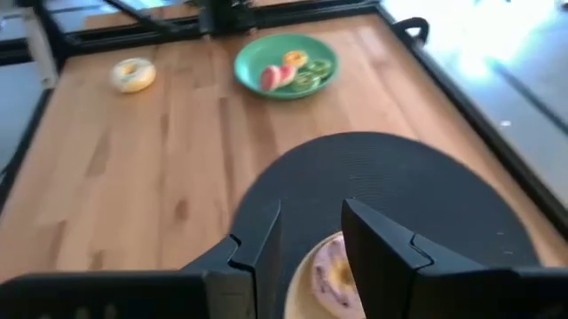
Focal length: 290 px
Euclidean distance the surface at (202, 25) to the surface at (498, 239):
27 inches
Euclidean distance the surface at (524, 27) to the surface at (367, 212):
116 inches
Euclidean distance the surface at (221, 71) to the surface at (176, 73):
4 inches
less depth (the surface at (508, 158) vs the surface at (176, 73)):
The surface at (508, 158)
depth reading for the surface at (202, 25):
26 inches
the surface at (498, 239) camera depth:
14 inches
